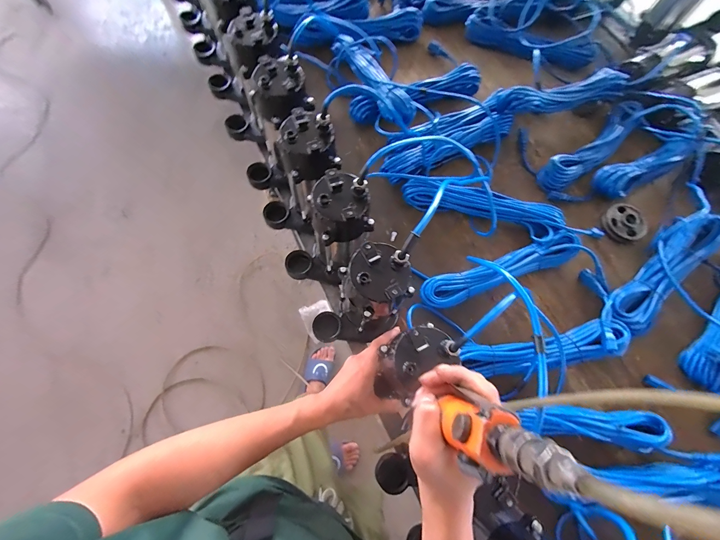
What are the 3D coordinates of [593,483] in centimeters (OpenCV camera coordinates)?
(10.0, 9.1, 13.6)

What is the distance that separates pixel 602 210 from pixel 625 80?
0.346 metres

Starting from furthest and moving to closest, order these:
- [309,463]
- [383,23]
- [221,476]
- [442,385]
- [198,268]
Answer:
[198,268]
[383,23]
[309,463]
[221,476]
[442,385]

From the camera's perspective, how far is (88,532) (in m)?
0.260

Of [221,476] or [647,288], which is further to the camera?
[647,288]

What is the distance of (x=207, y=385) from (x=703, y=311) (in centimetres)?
158.9

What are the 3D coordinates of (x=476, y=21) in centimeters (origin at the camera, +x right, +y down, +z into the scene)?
(33.6, -71.8, 92.0)

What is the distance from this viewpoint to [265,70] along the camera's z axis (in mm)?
541

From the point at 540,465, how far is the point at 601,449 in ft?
2.064

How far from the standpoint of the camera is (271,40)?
0.593 meters

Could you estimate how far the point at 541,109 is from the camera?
0.750m

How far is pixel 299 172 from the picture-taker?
0.525m

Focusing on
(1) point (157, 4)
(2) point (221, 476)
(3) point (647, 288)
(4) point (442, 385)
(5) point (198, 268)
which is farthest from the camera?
(1) point (157, 4)

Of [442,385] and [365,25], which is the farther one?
[365,25]

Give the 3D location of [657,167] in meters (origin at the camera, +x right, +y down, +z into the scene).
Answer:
(0.700, -0.242, 0.750)

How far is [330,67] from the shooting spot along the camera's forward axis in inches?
32.88

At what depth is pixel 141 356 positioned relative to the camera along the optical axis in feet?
6.229

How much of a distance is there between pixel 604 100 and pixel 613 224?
37.7 centimetres

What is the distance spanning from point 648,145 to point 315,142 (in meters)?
0.876

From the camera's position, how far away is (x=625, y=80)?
0.796 meters

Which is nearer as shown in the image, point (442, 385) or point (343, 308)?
point (442, 385)

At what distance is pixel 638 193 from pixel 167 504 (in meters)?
1.088

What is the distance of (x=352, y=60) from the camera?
0.809 metres
